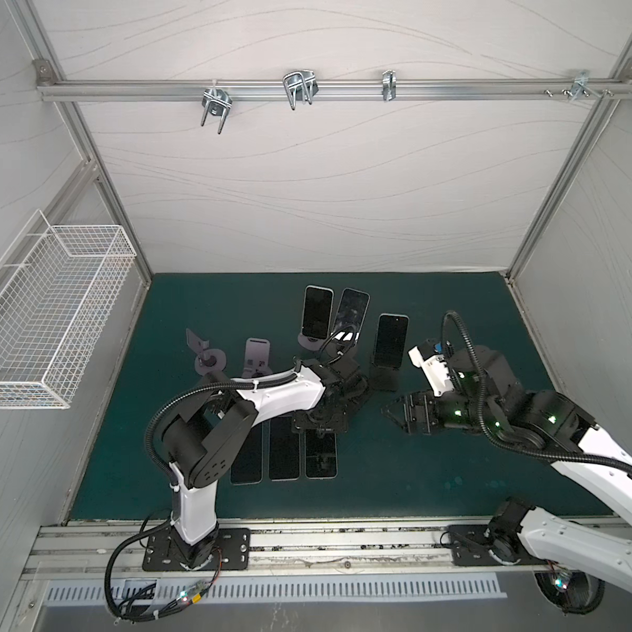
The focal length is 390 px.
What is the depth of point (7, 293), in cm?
66.5
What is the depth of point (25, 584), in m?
0.721
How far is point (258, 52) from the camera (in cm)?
79.2
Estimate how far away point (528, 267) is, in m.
1.224
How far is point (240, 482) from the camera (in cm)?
83.4
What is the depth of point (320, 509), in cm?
80.8
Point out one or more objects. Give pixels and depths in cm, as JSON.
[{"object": "purple phone on front stand", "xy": [284, 446], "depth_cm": 87.0}, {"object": "white wire basket", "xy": [23, 338], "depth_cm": 68.9}, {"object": "black folding phone stand", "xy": [348, 407], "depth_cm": 91.9}, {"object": "aluminium top cross bar", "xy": [47, 89], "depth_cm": 78.2}, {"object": "small metal bracket", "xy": [389, 88], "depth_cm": 80.3}, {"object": "teal phone on black stand", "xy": [393, 332], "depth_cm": 92.2}]
